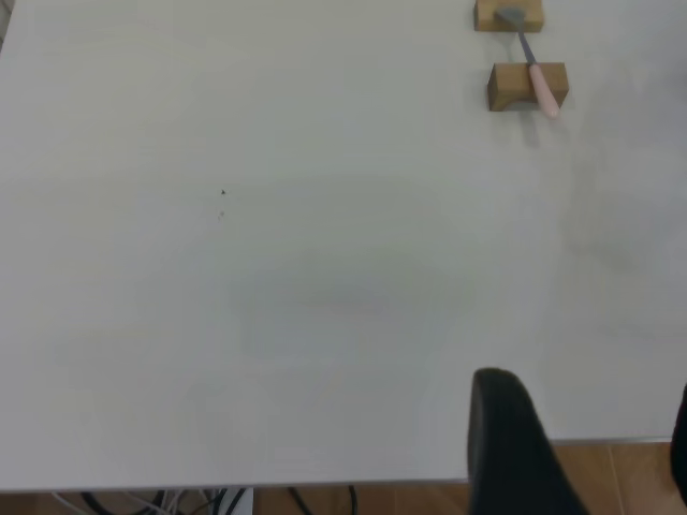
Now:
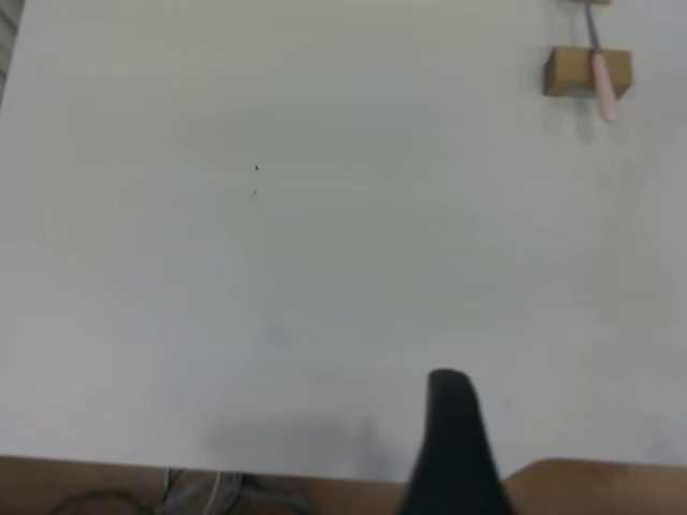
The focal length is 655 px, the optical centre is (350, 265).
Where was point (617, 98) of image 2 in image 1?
[557, 103]
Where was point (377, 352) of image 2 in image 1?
[352, 351]
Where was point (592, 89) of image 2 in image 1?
[533, 99]
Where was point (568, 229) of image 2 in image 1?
[527, 223]
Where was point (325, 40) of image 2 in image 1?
[283, 77]
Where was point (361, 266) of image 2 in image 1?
[330, 271]
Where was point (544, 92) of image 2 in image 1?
[489, 109]
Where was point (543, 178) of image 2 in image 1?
[498, 180]
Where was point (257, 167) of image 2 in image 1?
[222, 189]
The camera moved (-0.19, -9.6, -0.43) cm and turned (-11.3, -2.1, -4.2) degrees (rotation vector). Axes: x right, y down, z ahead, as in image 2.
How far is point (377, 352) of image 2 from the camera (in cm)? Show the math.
Match in image 1: (352, 351)
Lens distortion: small
Without the rotation = (352, 351) rotated by (11.3, 2.1, 4.2) degrees = (374, 222)
Disparity in y = 222 - 352 = -130 px
Pixels from centre = 222 - 265 = -43 px
Depth = (focal length * move down - pixels from centre * move ahead) / disparity = (655 * (-9.6) - (-43) * (-0.43)) / (-130) = (-6288 - 18.49) / (-130) = -6306.49 / (-130) = 48.5 cm
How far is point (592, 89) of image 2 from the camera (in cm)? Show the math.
Match in image 1: (533, 99)
Lens distortion: small
Without the rotation = (533, 99) rotated by (11.3, 2.1, 4.2) degrees = (591, -34)
Disparity in y = -34 - 89 = -123 px
Pixels from centre = -34 - 265 = -299 px
Depth = (focal length * move down - pixels from centre * move ahead) / disparity = (655 * (-9.6) - (-299) * (-0.43)) / (-123) = (-6288 - 128.57) / (-123) = -6416.57 / (-123) = 52.2 cm
